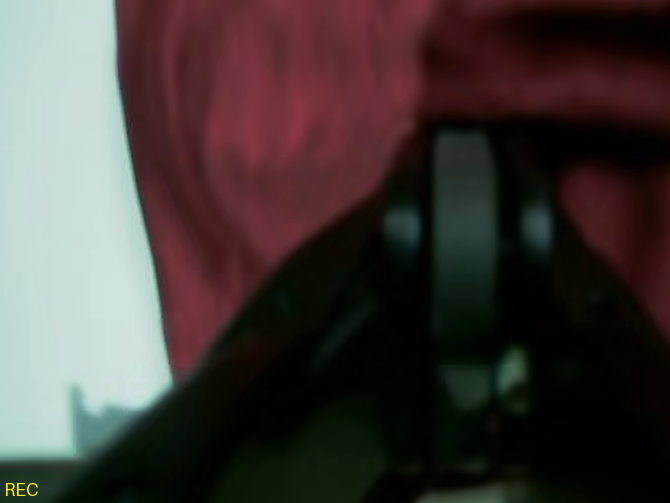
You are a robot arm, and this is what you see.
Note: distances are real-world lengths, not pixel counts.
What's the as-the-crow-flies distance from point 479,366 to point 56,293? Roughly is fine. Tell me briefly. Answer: Straight line: 0.11 m.
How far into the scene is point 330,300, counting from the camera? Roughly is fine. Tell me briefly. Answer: Around 0.09 m.
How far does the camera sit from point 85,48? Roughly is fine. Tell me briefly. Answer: Depth: 0.16 m.
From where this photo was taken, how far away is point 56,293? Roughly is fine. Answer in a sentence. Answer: I'd estimate 0.18 m.
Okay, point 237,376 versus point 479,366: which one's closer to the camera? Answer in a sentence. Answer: Point 237,376 is closer.
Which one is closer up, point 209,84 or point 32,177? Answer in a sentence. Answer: The closer one is point 209,84.
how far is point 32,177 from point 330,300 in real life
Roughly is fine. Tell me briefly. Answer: About 0.11 m, straight-line.
